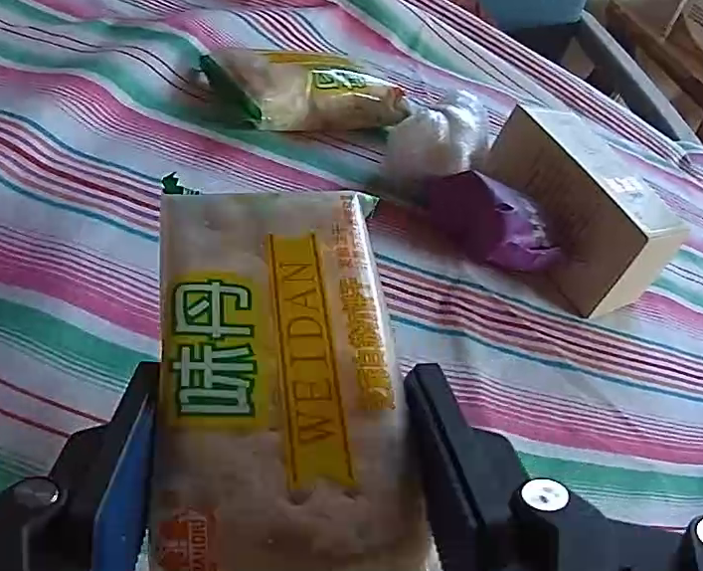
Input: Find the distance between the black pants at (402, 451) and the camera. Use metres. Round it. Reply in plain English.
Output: I don't see the black pants anywhere in the frame.
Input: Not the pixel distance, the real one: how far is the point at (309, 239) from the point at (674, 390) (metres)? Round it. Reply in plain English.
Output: I get 0.21 meters.
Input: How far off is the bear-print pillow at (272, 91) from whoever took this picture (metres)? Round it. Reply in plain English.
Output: I can't find the bear-print pillow in this picture.
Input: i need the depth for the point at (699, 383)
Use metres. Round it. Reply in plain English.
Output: Close to 0.27 meters.
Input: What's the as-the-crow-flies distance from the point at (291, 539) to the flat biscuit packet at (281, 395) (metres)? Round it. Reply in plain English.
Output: Around 0.03 meters.
